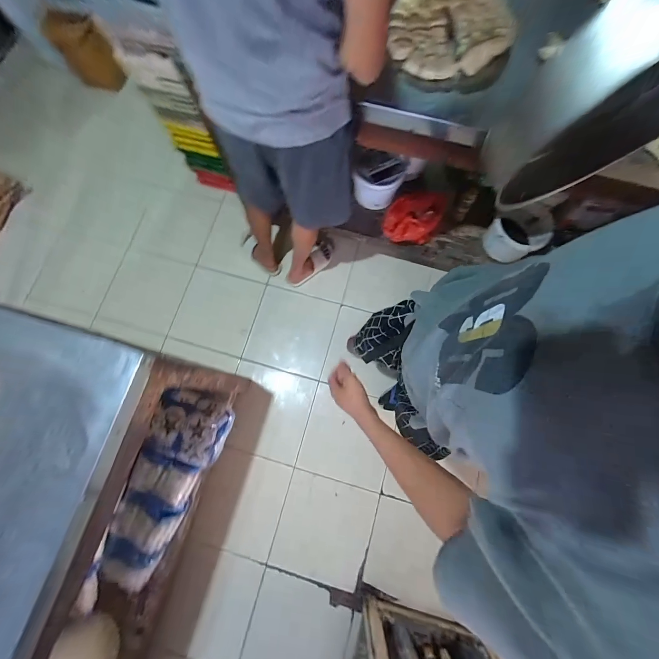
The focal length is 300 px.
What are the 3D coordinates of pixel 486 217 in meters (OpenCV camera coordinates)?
(0.693, -0.494, 1.340)

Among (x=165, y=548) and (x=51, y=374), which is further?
(x=165, y=548)

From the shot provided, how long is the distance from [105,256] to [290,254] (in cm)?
156.7

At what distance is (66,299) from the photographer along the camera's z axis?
2051 mm

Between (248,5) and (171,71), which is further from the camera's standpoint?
(171,71)

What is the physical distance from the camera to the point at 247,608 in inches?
54.74

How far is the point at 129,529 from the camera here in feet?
3.457

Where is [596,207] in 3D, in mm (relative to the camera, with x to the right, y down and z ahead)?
(1062, -484, 1207)

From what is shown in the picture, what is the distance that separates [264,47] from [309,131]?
0.167m

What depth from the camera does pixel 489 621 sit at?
24.4 cm

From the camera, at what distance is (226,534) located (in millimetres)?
1329

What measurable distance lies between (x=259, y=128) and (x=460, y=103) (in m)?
0.515

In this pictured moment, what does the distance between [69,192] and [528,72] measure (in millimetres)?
2563

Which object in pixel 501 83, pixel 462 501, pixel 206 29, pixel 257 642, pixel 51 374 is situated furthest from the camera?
pixel 257 642

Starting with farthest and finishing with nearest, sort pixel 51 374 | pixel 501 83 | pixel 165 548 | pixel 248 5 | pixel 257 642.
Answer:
pixel 257 642, pixel 165 548, pixel 501 83, pixel 51 374, pixel 248 5

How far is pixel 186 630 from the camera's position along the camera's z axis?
1269mm

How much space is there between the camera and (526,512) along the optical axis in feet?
0.693

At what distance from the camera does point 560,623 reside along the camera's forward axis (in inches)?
7.10

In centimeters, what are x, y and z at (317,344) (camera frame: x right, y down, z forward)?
(-6.1, 7.3, 153.6)

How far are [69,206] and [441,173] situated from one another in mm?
2335

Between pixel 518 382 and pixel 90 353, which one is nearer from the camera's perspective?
pixel 518 382

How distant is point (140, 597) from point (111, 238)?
216.8 cm

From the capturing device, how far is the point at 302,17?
489mm
